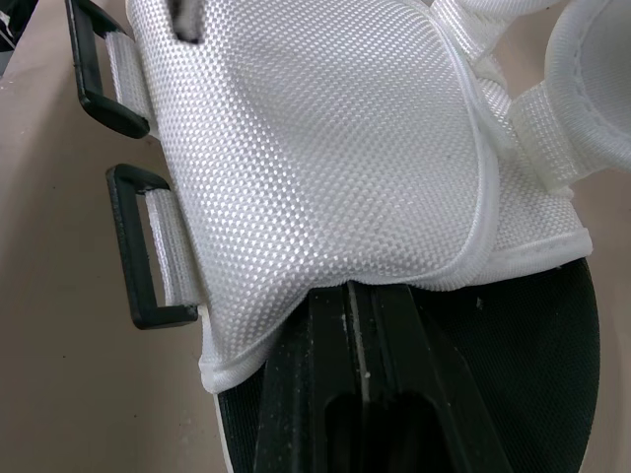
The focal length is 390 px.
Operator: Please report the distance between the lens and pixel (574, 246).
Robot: Pixel (574, 246) sits 9.5 centimeters from the camera.
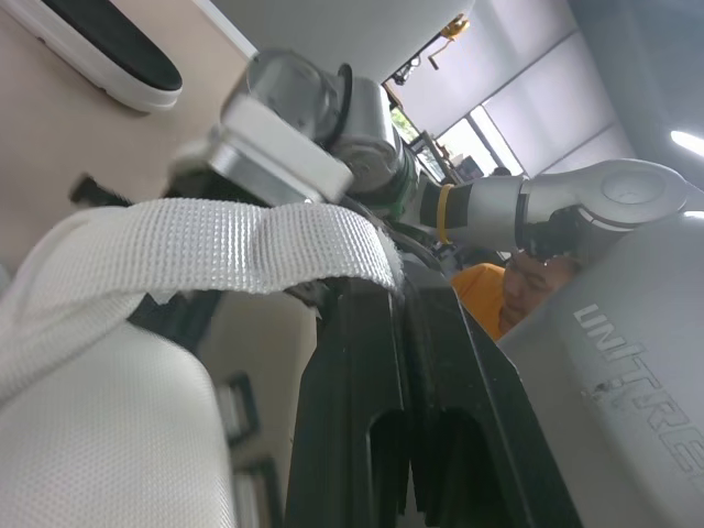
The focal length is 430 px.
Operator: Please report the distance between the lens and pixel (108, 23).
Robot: Pixel (108, 23) sits 33.6 centimeters from the camera.
